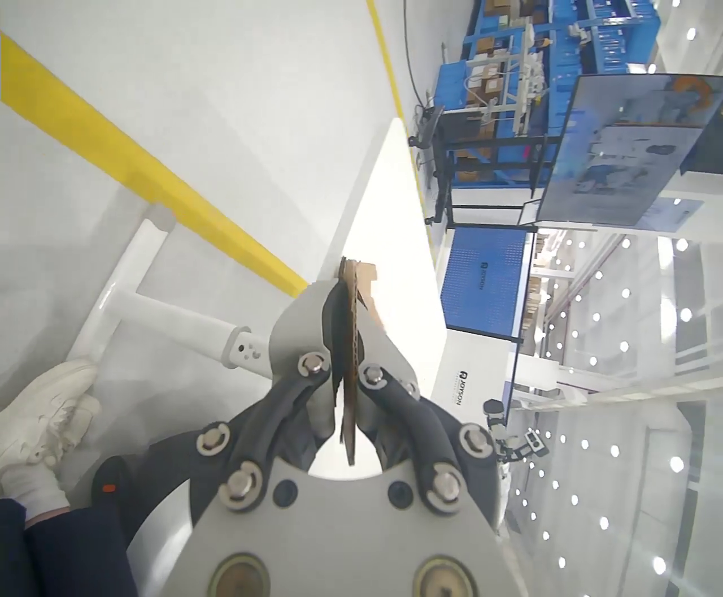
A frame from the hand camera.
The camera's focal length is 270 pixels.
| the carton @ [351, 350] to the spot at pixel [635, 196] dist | 318cm |
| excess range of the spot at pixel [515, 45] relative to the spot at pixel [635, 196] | 86cm |
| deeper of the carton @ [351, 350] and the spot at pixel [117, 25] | the spot at pixel [117, 25] |
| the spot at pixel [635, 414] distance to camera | 405cm |
